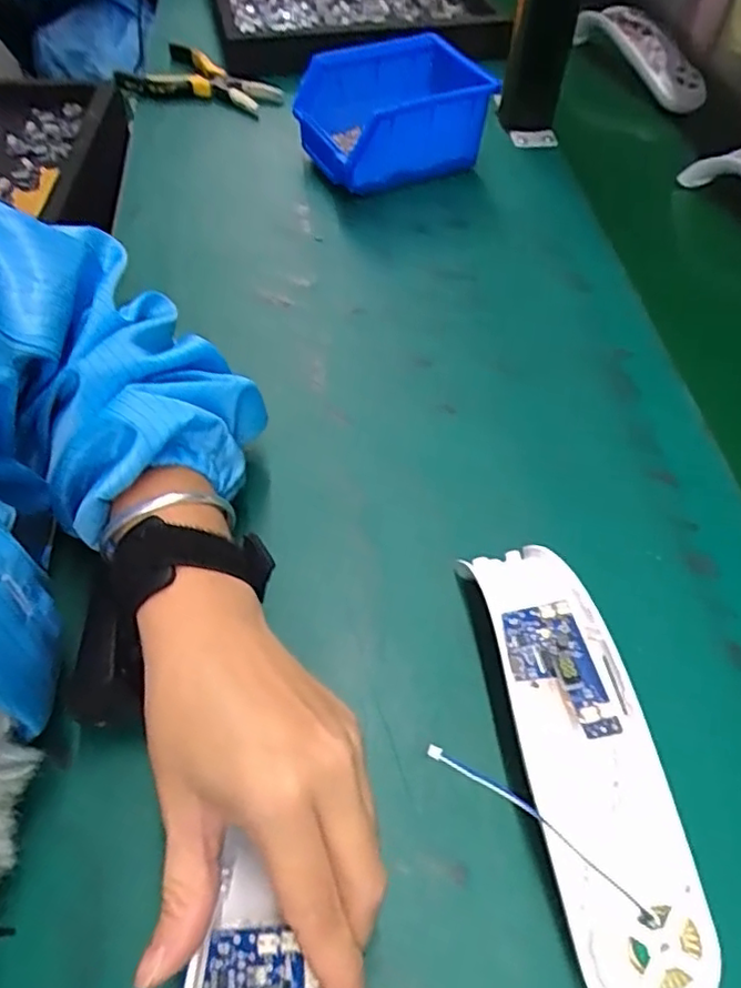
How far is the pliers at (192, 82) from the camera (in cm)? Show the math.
Edges: (116, 71), (284, 101)
Physical span across the line of sight: about 15.8 cm
Span in pixels = sqrt((284 - 116)^2 + (101 - 71)^2) = 171 px
Focal length: about 680 px
Distance from the camera = focal length * physical span / span in pixels = 680 * 15.8 / 171 = 62.8 cm
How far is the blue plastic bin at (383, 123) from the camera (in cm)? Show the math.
Edges: (296, 91), (499, 91)
Physical span across the line of sight: about 16.8 cm
Span in pixels = 499 - 296 = 203 px
Distance from the camera = focal length * physical span / span in pixels = 680 * 16.8 / 203 = 56.3 cm
